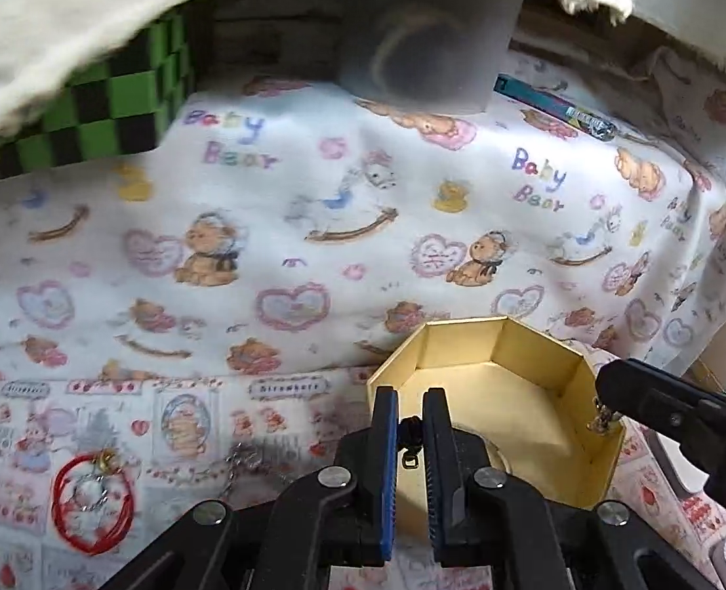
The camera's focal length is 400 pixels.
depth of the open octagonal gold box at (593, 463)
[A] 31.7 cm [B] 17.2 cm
B
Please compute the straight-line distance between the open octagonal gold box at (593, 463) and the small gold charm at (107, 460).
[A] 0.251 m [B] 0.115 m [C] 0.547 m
A
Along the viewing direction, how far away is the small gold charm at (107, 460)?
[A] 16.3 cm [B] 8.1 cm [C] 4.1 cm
A
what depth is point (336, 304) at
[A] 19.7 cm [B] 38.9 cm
A
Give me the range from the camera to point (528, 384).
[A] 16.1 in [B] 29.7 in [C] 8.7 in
C
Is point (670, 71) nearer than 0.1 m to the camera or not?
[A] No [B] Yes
A
